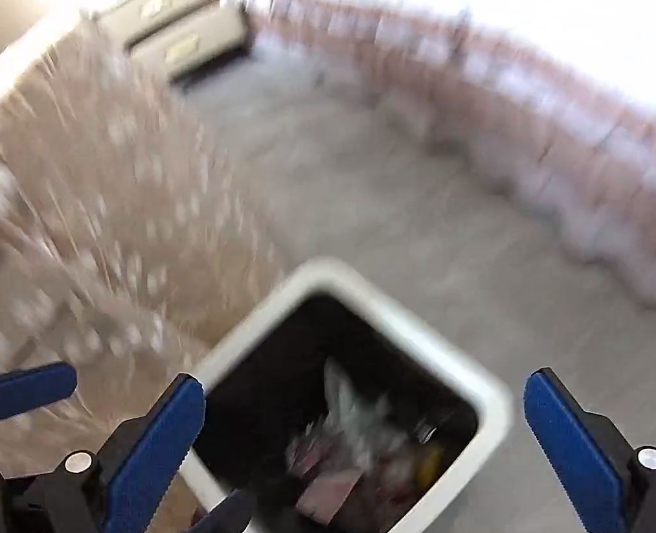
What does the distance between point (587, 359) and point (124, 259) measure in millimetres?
572

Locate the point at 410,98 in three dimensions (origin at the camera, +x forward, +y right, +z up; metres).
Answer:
(0.710, 0.155, 0.325)

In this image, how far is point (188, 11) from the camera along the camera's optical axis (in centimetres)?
105.8

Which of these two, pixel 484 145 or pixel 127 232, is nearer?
pixel 127 232

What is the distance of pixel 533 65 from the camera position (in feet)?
1.342

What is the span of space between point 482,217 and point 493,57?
28.6 centimetres

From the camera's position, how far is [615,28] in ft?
0.912

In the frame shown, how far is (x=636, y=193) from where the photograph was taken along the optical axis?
0.377 metres

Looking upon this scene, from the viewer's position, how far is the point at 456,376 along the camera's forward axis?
24.8 centimetres

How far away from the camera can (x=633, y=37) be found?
10.41 inches

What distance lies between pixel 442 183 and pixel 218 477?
0.631 meters

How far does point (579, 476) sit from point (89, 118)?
0.278 metres

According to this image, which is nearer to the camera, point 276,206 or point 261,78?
point 276,206

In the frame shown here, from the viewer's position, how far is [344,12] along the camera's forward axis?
684 mm

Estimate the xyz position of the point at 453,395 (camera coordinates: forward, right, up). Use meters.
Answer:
(0.255, 0.085, -0.089)

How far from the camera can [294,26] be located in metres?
0.891

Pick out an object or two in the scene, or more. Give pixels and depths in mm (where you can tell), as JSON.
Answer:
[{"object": "pink snack wrapper", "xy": [323, 494]}, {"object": "bed", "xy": [624, 69], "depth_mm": 297}, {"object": "white bin", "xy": [491, 394]}, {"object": "clear plastic bag", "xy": [353, 407]}, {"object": "nightstand", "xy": [184, 18], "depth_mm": 1054}]

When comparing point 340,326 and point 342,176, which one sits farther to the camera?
point 342,176
